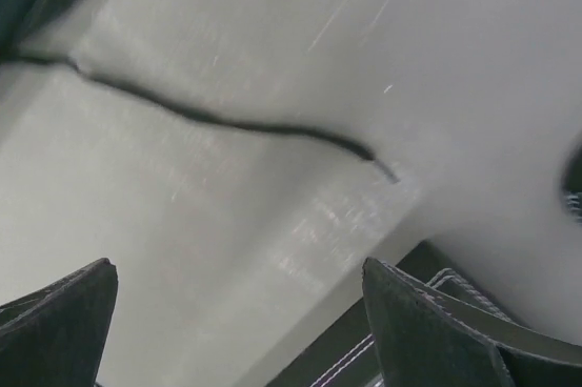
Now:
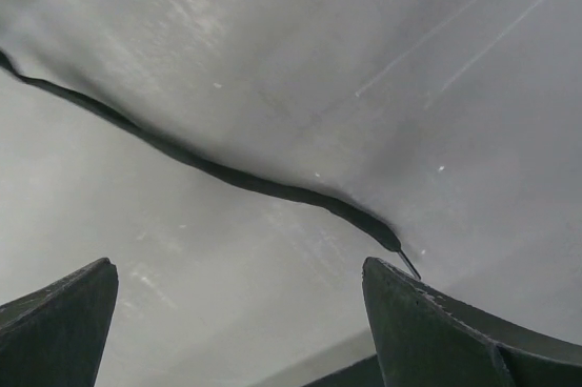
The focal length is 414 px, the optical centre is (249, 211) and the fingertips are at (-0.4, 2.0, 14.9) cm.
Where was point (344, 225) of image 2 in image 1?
[326, 148]
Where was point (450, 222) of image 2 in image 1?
[409, 130]
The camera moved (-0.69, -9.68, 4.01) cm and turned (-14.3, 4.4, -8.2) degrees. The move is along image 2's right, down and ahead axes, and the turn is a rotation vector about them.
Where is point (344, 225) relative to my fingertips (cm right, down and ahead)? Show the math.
Same point in image 1: (326, 148)
Lens distortion: small
Without the rotation = (326, 148) rotated by (14.3, -4.4, 8.2) degrees = (314, 48)
Disparity in y = 48 - 225 = -177 px
Pixels from centre = 48 - 211 = -163 px
Depth = (focal length * move down - pixels from centre * move ahead) / disparity = (414 * (-9.68) - (-163) * 4.01) / (-177) = (-4007.52 - (-653.63)) / (-177) = -3353.89 / (-177) = 18.9 cm
Right of the camera = (x - centre x) * depth / focal length = (344 - 249) * 18.9 / 414 = 4.3 cm
Down from the camera = (y - centre y) * depth / focal length = (225 - 211) * 18.9 / 414 = 0.6 cm
From the fingertips = (right, down, depth) - fingertips = (4.3, 0.6, 18.9) - (-0.4, 2.0, 14.9) = (4.7, -1.4, 4.0) cm
Would closing now pinch that exact spot? no
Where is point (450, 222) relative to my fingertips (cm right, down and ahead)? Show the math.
Same point in image 1: (409, 130)
Lens distortion: small
Without the rotation = (409, 130) rotated by (14.3, -4.4, 8.2) degrees = (402, 43)
Disparity in y = 43 - 222 = -179 px
Pixels from centre = 43 - 211 = -168 px
Depth = (focal length * move down - pixels from centre * move ahead) / disparity = (414 * (-9.68) - (-168) * 4.01) / (-179) = (-4007.52 - (-673.68)) / (-179) = -3333.84 / (-179) = 18.6 cm
Right of the camera = (x - centre x) * depth / focal length = (450 - 249) * 18.6 / 414 = 9.0 cm
Down from the camera = (y - centre y) * depth / focal length = (222 - 211) * 18.6 / 414 = 0.5 cm
From the fingertips = (right, down, depth) - fingertips = (9.0, 0.5, 18.6) - (-0.4, 2.0, 14.9) = (9.4, -1.5, 3.7) cm
Would closing now pinch that exact spot? no
